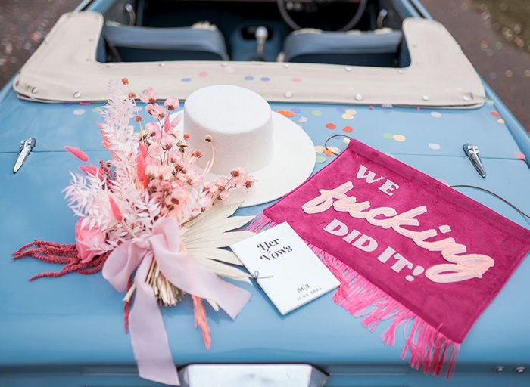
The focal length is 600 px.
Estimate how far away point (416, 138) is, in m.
1.245
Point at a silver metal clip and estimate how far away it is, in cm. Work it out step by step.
Location: (24, 153)
Edge pixels: (13, 172), (32, 137)
Size in the image = √((32 − 13)² + (172 − 137)²) = 40 px
Actual size ≈ 7.8 cm
Distance = focal length × actual size / size in the image = 600 × 7.8 / 40 = 117.0 cm
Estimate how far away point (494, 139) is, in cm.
126.0
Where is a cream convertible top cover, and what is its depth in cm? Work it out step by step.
Location: (286, 80)
Edge pixels: (25, 65), (479, 80)
Size in the image = √((479 − 25)² + (80 − 65)²) = 454 px
Actual size ≈ 106.2 cm
Distance = focal length × actual size / size in the image = 600 × 106.2 / 454 = 140.4 cm
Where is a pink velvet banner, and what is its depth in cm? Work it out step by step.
Location: (404, 240)
Edge pixels: (297, 188), (502, 286)
Size in the image = √((502 − 297)² + (286 − 188)²) = 227 px
Actual size ≈ 39.1 cm
Distance = focal length × actual size / size in the image = 600 × 39.1 / 227 = 103.3 cm
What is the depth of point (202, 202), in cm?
94.2
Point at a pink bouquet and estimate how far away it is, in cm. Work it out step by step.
Location: (153, 225)
Edge pixels: (126, 80), (176, 384)
Size in the image = √((176 − 126)² + (384 − 80)²) = 308 px
Actual size ≈ 47.6 cm
Distance = focal length × actual size / size in the image = 600 × 47.6 / 308 = 92.7 cm
